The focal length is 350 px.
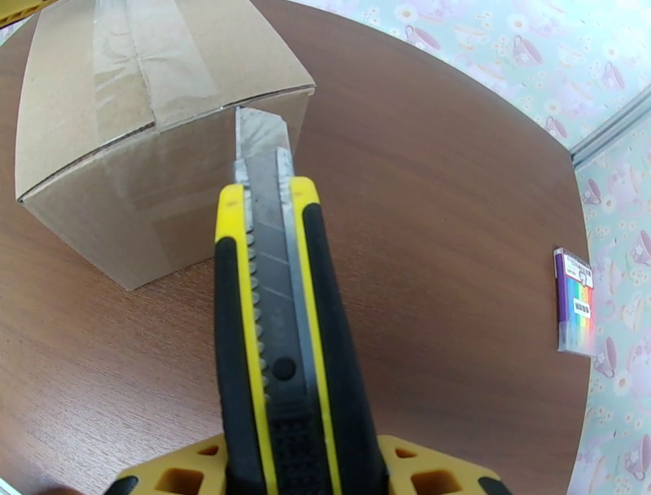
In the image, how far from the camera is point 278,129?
10.2 centimetres

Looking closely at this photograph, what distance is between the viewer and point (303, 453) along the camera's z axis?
63 mm

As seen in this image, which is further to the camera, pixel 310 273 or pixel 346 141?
pixel 346 141

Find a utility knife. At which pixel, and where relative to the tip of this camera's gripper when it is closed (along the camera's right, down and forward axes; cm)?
(280, 326), offset (-1.0, -3.7, -1.5)

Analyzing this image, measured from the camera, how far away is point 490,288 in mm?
324

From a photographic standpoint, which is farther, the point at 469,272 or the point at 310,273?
the point at 469,272

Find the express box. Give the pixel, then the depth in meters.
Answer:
(107, 187), 0.117 meters

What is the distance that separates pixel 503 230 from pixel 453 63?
0.34 metres

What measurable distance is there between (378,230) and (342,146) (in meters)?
0.10

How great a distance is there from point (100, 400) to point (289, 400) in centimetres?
22.2

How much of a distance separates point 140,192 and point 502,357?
34.3 centimetres

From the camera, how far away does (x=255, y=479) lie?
0.06m

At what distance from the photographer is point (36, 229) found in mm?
226

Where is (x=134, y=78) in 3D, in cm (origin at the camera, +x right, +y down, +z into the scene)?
(-7.4, -8.0, 10.7)

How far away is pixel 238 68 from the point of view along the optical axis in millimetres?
114

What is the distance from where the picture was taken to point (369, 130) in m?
0.34

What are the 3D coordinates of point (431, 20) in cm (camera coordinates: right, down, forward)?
(19.0, -40.8, 40.6)

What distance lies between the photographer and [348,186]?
1.027 ft

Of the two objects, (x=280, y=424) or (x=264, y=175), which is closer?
(x=280, y=424)
